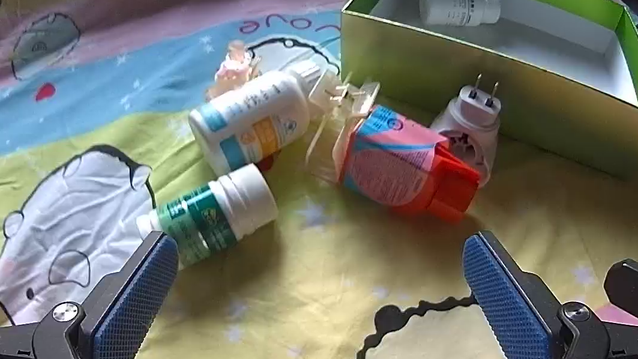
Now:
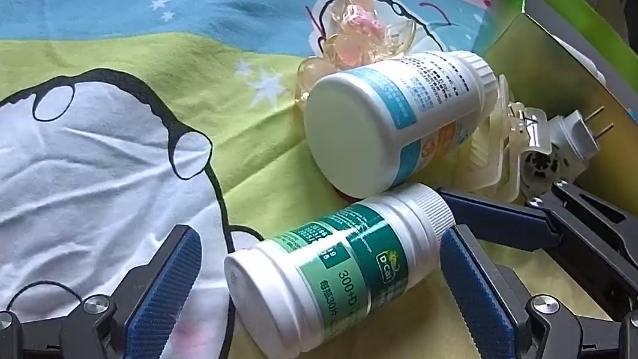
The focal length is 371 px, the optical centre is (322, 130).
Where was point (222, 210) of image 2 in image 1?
[153, 202]
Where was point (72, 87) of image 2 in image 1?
[80, 158]
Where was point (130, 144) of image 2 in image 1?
[109, 179]
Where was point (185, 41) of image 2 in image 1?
[135, 118]
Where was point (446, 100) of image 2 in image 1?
[256, 105]
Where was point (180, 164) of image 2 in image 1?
[135, 184]
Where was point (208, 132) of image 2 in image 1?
[150, 164]
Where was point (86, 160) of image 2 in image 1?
[88, 190]
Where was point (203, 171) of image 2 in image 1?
[144, 185]
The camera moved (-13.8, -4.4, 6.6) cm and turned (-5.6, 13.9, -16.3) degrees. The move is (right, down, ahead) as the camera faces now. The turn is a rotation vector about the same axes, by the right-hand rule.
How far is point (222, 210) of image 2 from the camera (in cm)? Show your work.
In image 1: (153, 202)
Lens distortion: too large to triangulate
Depth ≈ 13.7 cm
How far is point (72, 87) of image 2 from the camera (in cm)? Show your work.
In image 1: (80, 158)
Lens distortion: too large to triangulate
Depth ≈ 13.0 cm
